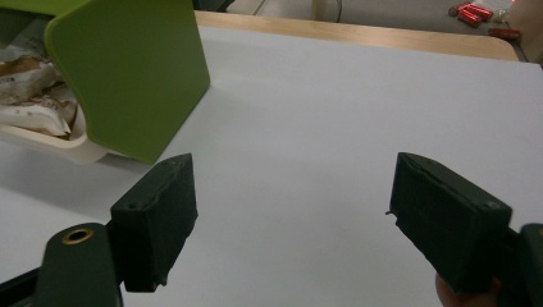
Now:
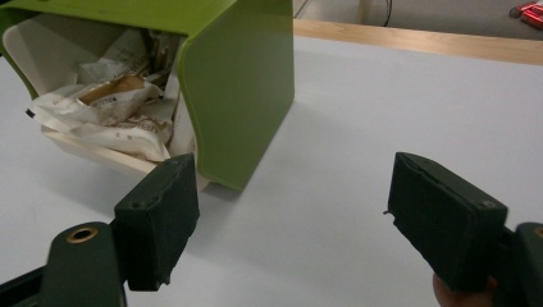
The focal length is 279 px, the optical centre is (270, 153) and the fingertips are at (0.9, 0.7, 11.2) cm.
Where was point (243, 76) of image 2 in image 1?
[134, 57]
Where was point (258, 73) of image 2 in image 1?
[154, 56]
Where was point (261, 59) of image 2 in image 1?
[157, 44]
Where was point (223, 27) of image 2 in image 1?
[99, 11]
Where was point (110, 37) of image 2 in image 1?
[20, 26]
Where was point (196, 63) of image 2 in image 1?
[68, 41]
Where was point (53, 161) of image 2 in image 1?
out of view
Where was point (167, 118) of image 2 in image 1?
[71, 98]
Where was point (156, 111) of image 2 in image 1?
[64, 94]
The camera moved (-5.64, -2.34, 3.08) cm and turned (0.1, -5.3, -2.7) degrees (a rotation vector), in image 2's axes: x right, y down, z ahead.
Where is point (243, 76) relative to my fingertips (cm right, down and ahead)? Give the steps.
Same point in image 1: (134, 57)
Lens distortion: small
Without the rotation = (134, 57) rotated by (-0.1, 5.3, 2.7) degrees = (169, 56)
Disparity in x = 169 − 243 = -74 px
Pixels from centre = 169 − 270 = -101 px
Depth = (focal length × move right − pixels from centre × move ahead) ÷ disparity = (279 × (-5.64) − (-101) × 3.08) ÷ (-74) = (-1573.56 − (-311.08)) ÷ (-74) = -1262.48 ÷ (-74) = 17.1 cm
Right of the camera = (x − centre x) × depth ÷ focal length = (243 − 270) × 17.1 ÷ 279 = -1.7 cm
Down from the camera = (y − centre y) × depth ÷ focal length = (76 − 153) × 17.1 ÷ 279 = -4.7 cm
Offset = (right, down, depth) − fingertips = (-1.7, -4.7, 17.1) − (0.9, 0.7, 11.2) = (-2.6, -5.4, 5.9) cm
Would closing now pinch that exact spot? no
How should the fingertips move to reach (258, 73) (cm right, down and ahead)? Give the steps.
Same point in image 1: (154, 56)
Lens distortion: small
Without the rotation = (154, 56) rotated by (-0.1, 5.3, 2.7) degrees = (188, 55)
Disparity in x = 188 − 258 = -70 px
Pixels from centre = 188 − 270 = -82 px
Depth = (focal length × move right − pixels from centre × move ahead) ÷ disparity = (279 × (-5.64) − (-82) × 3.08) ÷ (-70) = (-1573.56 − (-252.56)) ÷ (-70) = -1321 ÷ (-70) = 18.9 cm
Right of the camera = (x − centre x) × depth ÷ focal length = (258 − 270) × 18.9 ÷ 279 = -0.8 cm
Down from the camera = (y − centre y) × depth ÷ focal length = (73 − 153) × 18.9 ÷ 279 = -5.4 cm
Offset = (right, down, depth) − fingertips = (-0.8, -5.4, 18.9) − (0.9, 0.7, 11.2) = (-1.7, -6.1, 7.7) cm
Would closing now pinch that exact spot? no
